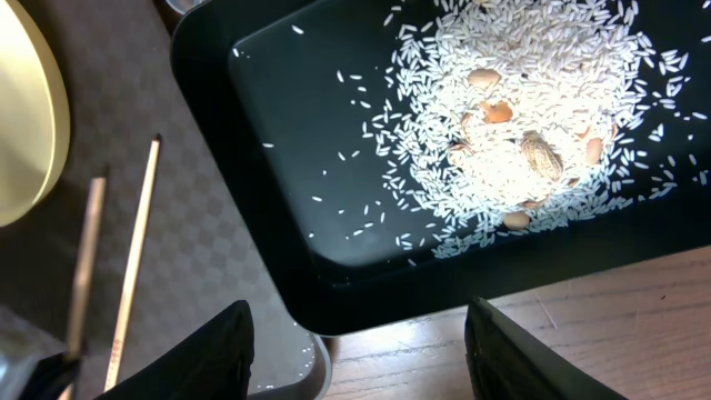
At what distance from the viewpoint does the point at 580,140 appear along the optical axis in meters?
0.190

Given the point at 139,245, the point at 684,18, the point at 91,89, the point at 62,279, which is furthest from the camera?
the point at 62,279

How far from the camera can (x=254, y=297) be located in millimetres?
257

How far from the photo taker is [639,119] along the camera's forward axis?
0.610 feet

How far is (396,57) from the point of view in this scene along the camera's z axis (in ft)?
0.645

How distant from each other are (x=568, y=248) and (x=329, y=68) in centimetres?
16.6

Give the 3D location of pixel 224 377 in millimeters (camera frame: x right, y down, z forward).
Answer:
(-28, 39, 78)

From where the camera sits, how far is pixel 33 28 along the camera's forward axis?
21.9 cm

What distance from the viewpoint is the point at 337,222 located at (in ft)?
0.758

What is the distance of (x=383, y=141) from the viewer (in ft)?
0.692

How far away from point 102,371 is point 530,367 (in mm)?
362

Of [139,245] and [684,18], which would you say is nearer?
[684,18]

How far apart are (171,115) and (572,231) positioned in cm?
25.2

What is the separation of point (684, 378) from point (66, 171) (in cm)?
43.4

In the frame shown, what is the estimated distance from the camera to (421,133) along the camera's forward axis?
20.6 cm

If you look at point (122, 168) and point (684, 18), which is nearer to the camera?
point (684, 18)

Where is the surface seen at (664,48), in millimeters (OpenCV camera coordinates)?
(154, -74, 176)

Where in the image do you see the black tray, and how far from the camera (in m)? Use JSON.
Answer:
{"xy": [278, 238], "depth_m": 0.218}
